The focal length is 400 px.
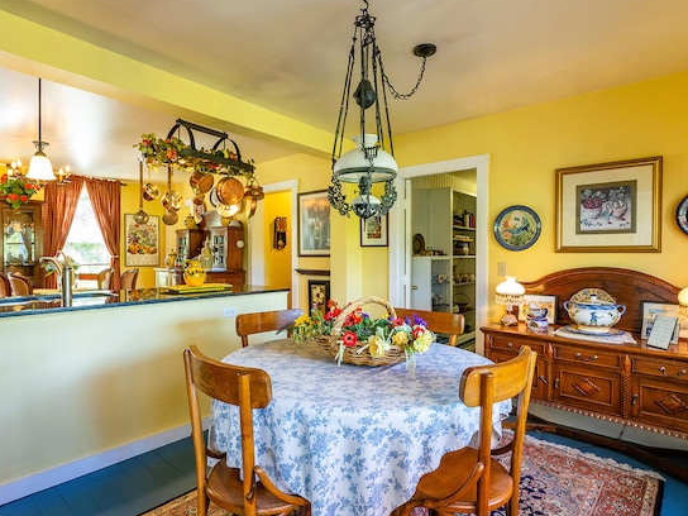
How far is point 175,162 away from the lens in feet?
9.11

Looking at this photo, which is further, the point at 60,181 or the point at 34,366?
the point at 60,181

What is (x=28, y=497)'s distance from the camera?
2050 millimetres

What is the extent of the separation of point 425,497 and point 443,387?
35 centimetres

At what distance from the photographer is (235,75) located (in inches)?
100

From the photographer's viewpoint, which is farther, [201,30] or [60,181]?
[60,181]

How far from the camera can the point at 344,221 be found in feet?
13.3

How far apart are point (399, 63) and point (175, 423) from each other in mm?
2750

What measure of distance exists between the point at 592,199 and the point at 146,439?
3443mm

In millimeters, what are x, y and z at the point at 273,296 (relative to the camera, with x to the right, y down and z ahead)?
(-582, 321, 3306)

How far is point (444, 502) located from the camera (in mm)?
1262

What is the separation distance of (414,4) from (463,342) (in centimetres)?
426

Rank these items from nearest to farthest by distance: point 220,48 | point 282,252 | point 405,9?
point 405,9 < point 220,48 < point 282,252

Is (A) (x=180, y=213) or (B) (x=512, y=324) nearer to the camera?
(B) (x=512, y=324)

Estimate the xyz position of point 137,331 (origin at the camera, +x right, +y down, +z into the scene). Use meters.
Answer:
(-1.30, 0.47, 2.51)

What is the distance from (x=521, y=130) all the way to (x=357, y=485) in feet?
9.61

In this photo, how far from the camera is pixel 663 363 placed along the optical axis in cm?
222

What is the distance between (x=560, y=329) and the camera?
272 cm

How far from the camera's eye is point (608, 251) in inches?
110

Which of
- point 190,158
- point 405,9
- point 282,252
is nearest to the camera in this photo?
point 405,9

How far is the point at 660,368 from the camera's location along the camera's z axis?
222cm

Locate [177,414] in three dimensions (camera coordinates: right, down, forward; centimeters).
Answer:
(-114, 107, 272)

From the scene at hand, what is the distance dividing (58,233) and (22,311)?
16.6ft
